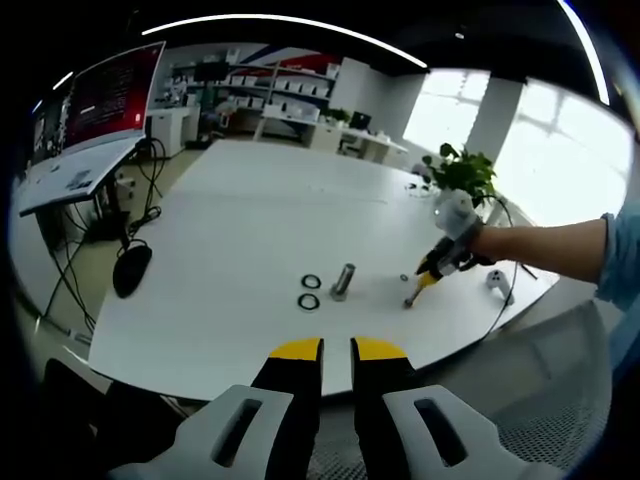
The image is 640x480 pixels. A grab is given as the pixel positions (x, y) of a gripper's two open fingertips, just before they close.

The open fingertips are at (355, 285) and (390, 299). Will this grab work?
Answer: No

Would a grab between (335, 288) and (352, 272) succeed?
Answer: Yes

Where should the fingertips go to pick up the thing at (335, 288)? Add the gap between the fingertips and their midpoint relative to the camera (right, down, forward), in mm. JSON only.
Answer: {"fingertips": [[337, 267], [351, 294]], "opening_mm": 58, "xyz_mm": [18, 60, 342]}

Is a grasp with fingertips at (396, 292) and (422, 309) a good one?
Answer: Yes

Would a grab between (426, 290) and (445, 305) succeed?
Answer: No

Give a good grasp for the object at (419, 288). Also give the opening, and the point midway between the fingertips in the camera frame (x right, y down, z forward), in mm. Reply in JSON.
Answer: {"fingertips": [[405, 286], [423, 302]], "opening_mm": 49, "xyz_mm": [161, 102, 392]}

